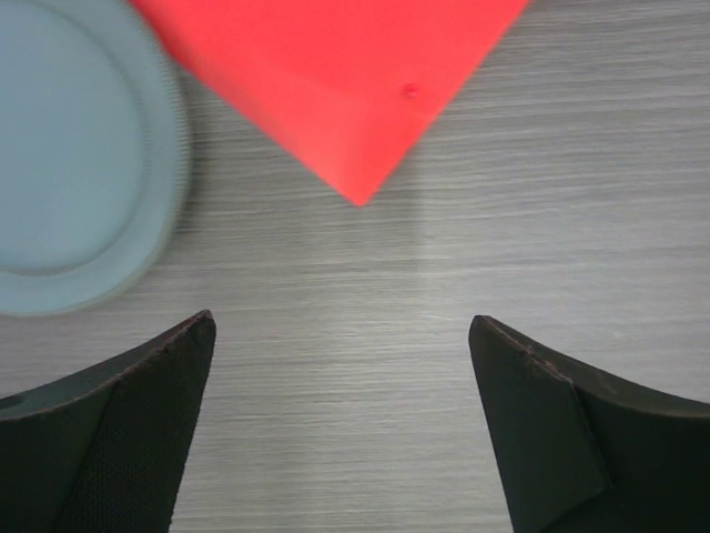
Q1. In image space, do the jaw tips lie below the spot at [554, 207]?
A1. yes

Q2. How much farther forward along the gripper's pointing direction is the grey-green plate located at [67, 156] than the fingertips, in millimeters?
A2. approximately 150 mm

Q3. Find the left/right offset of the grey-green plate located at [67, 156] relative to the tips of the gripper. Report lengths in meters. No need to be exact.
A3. left by 0.18 m

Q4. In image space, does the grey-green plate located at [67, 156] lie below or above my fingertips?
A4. above

